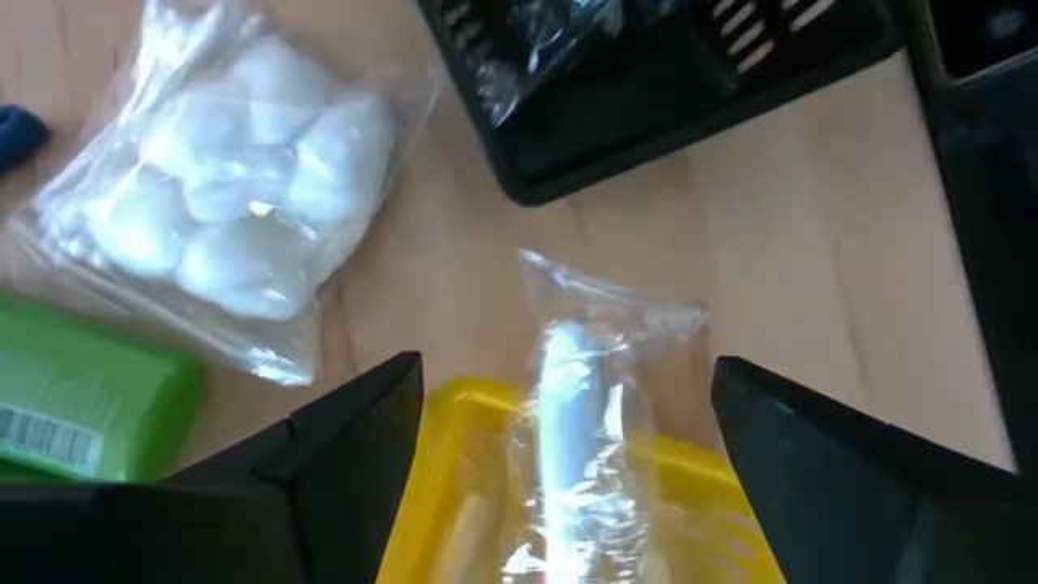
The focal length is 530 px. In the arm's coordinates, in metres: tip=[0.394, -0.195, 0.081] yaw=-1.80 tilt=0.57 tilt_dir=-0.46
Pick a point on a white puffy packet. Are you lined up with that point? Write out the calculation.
White puffy packet: pixel (227, 185)
Spot straight below the gripper: (526, 393)
Gap right in the picture ≈ -0.083 m
Gap up in the picture ≈ 0.052 m
Picture right, in the arm's axes = (cos(yaw), sin(yaw)) = (cos(-1.80), sin(-1.80)) = (-0.227, -0.974)
Picture up, in the arm's axes = (-sin(yaw), cos(yaw)) = (0.974, -0.227)
Move = gap right × picture right + gap up × picture up = -0.083 × (-0.227, -0.974) + 0.052 × (0.974, -0.227) = (0.069, 0.069) m
Target = tip + move = (0.394, -0.195) + (0.069, 0.069) = (0.463, -0.126) m
Distance to move = √(0.069² + 0.069²) = 0.098 m
Lined up (within 0.02 m)? 0.098 ≥ 0.02, so no
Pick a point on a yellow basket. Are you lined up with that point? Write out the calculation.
Yellow basket: pixel (471, 425)
Spot straight below the gripper: (526, 393)
Gap right in the picture ≈ -0.018 m
Gap up in the picture ≈ -0.009 m
Picture right, in the arm's axes = (cos(yaw), sin(yaw)) = (cos(-1.80), sin(-1.80)) = (-0.227, -0.974)
Picture up, in the arm's axes = (-sin(yaw), cos(yaw)) = (0.974, -0.227)
Move = gap right × picture right + gap up × picture up = -0.018 × (-0.227, -0.974) + (-0.009) × (0.974, -0.227) = (-0.005, 0.020) m
Target = tip + move = (0.394, -0.195) + (-0.005, 0.020) = (0.389, -0.175) m
Distance to move = √((-0.005)² + 0.020²) = 0.021 m
Lined up (within 0.02 m)? 0.021 ≥ 0.02, so no
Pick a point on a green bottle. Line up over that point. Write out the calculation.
Green bottle: pixel (81, 398)
Spot straight below the gripper: (526, 393)
Gap right in the picture ≈ -0.115 m
Gap up in the picture ≈ -0.002 m
Picture right, in the arm's axes = (cos(yaw), sin(yaw)) = (cos(-1.80), sin(-1.80)) = (-0.227, -0.974)
Picture up, in the arm's axes = (-sin(yaw), cos(yaw)) = (0.974, -0.227)
Move = gap right × picture right + gap up × picture up = -0.115 × (-0.227, -0.974) + (-0.002) × (0.974, -0.227) = (0.024, 0.112) m
Target = tip + move = (0.394, -0.195) + (0.024, 0.112) = (0.418, -0.083) m
Distance to move = √(0.024² + 0.112²) = 0.115 m
Lined up already (within 0.02 m)? 0.115 ≥ 0.02, so no
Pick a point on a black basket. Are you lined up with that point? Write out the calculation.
Black basket: pixel (651, 65)
Spot straight below the gripper: (526, 393)
Gap right in the picture ≈ 0.034 m
Gap up in the picture ≈ 0.098 m
Picture right, in the arm's axes = (cos(yaw), sin(yaw)) = (cos(-1.80), sin(-1.80)) = (-0.227, -0.974)
Picture up, in the arm's axes = (-sin(yaw), cos(yaw)) = (0.974, -0.227)
Move = gap right × picture right + gap up × picture up = 0.034 × (-0.227, -0.974) + 0.098 × (0.974, -0.227) = (0.088, -0.055) m
Target = tip + move = (0.394, -0.195) + (0.088, -0.055) = (0.482, -0.250) m
Distance to move = √(0.088² + (-0.055)²) = 0.104 m
Lined up (within 0.02 m)? 0.104 ≥ 0.02, so no
